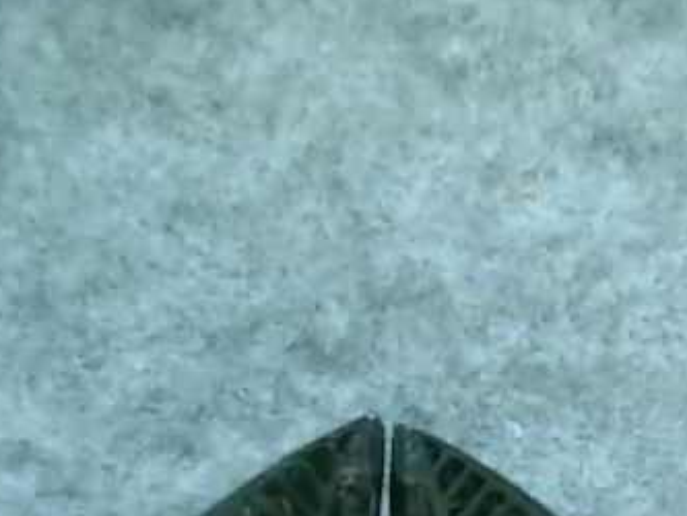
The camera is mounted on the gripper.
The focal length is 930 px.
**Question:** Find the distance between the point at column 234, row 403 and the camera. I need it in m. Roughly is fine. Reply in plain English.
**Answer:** From where the picture was taken, the point at column 234, row 403 is about 0.14 m away.

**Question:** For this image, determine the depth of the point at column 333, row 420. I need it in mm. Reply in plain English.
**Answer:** The distance from the camera to the point at column 333, row 420 is 136 mm.

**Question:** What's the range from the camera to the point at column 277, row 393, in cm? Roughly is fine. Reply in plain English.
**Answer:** Seen from the camera, the point at column 277, row 393 lies at a depth of 14 cm.

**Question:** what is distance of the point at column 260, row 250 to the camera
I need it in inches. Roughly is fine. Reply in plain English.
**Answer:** The camera is separated from the point at column 260, row 250 by 6 in.

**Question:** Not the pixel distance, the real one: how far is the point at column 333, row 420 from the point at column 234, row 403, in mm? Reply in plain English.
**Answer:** In the real scene, the point at column 333, row 420 and the point at column 234, row 403 are separated by 15 mm, point to point.

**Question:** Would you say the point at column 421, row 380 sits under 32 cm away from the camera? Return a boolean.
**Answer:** true

